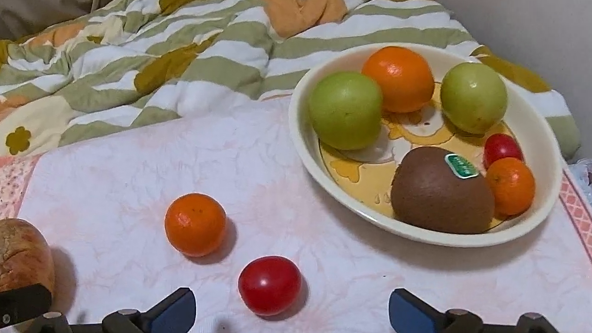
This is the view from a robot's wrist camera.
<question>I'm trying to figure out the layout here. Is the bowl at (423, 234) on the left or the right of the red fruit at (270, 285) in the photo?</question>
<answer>right</answer>
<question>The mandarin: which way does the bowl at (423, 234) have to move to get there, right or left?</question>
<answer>left</answer>
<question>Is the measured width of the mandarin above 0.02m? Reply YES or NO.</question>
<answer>YES</answer>
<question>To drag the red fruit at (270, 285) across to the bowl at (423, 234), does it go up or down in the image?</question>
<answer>up</answer>
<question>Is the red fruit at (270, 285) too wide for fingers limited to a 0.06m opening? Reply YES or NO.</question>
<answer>NO</answer>
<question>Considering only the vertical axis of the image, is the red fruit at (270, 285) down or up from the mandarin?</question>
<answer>down</answer>
